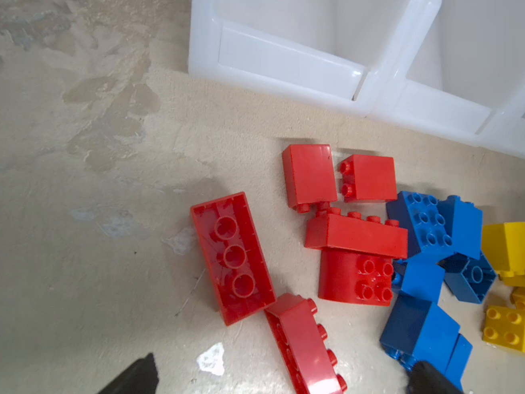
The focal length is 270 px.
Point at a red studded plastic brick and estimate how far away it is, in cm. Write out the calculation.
Position in the image: (237, 268)
Endpoints: (206, 267), (261, 250)
Apparent size = √((261 - 206)² + (267 - 250)²) = 58 px
Physical size ≈ 3.2 cm
Distance = focal length · physical size / apparent size = 270 · 3.2 / 58 = 14.9 cm
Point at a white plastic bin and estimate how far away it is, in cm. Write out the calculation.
Position in the image: (320, 56)
Endpoints: (189, 53), (400, 53)
Apparent size = 400 - 189 = 211 px
Physical size ≈ 12.2 cm
Distance = focal length · physical size / apparent size = 270 · 12.2 / 211 = 15.6 cm
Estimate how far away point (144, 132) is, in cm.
16.4
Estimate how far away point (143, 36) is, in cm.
17.0
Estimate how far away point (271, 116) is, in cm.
19.6
